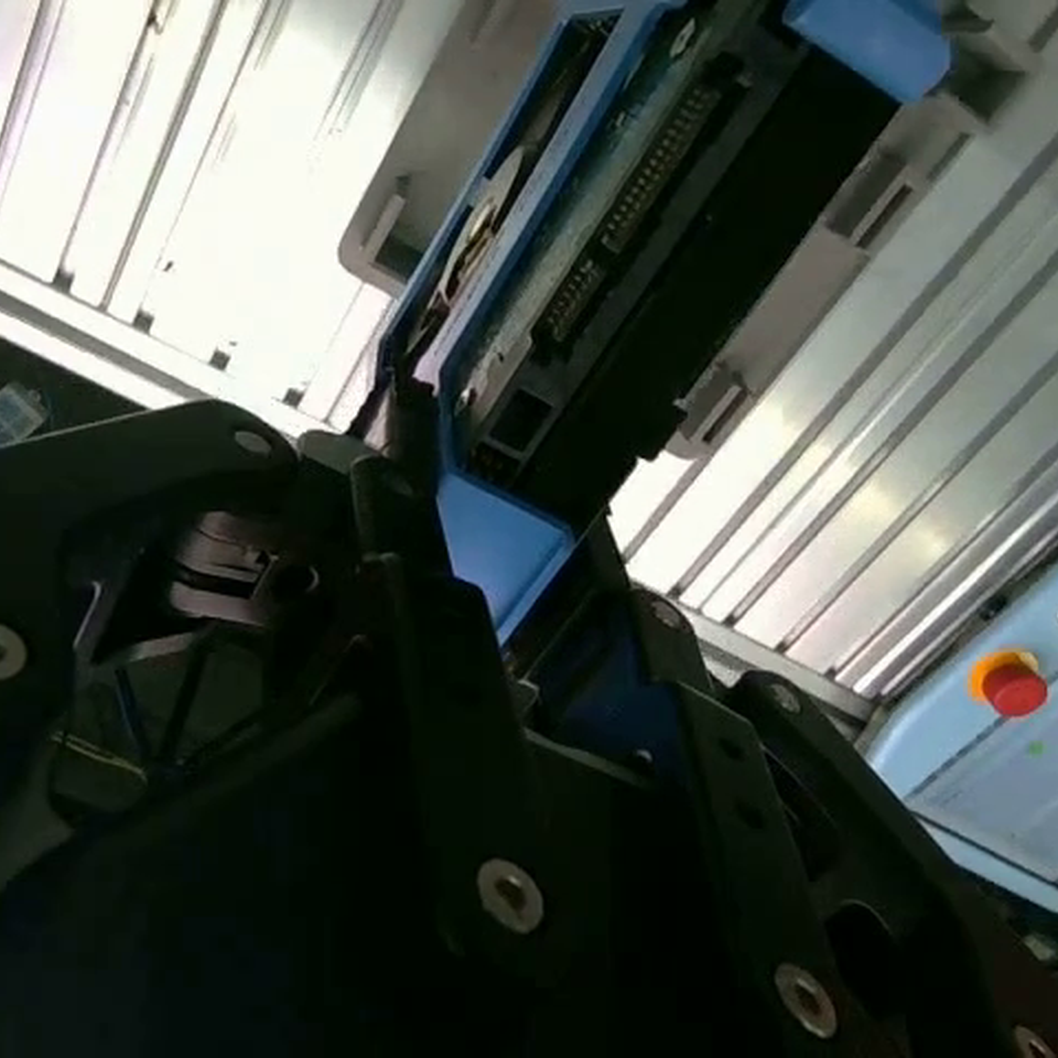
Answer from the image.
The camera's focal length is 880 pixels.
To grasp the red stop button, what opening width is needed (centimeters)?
3.0 cm

